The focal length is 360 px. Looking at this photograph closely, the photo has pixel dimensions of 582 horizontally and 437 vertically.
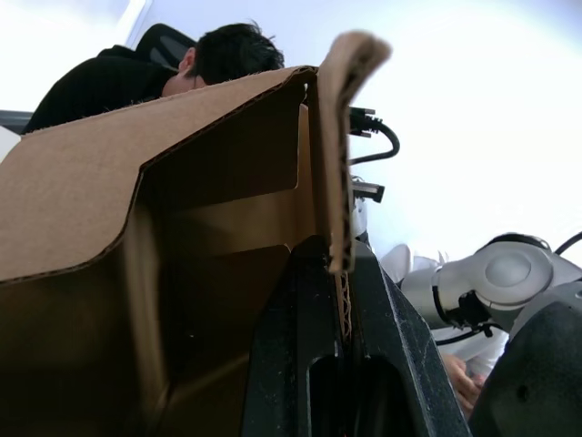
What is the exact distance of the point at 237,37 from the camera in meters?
0.868

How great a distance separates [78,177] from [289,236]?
9.2 centimetres

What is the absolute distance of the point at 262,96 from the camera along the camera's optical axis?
2.56 inches

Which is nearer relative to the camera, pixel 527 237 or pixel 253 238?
pixel 253 238

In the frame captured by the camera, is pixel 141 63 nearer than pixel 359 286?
No

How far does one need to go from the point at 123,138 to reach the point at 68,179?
1.2cm

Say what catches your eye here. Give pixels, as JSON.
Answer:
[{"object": "corrugated wall", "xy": [342, 181]}]

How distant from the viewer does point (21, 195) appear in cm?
6.3

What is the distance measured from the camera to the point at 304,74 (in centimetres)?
6.6

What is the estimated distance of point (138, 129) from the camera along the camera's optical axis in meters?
0.066

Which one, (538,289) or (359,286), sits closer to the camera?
(359,286)

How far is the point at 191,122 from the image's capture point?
6.3 centimetres

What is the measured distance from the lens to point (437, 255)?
1048mm

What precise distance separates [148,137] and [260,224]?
8.1 cm

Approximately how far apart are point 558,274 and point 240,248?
0.269m

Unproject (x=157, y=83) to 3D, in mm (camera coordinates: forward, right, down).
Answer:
(888, -331, -325)

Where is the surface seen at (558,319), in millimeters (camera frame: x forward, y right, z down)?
(236, 177, 69)

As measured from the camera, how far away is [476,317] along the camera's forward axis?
315mm
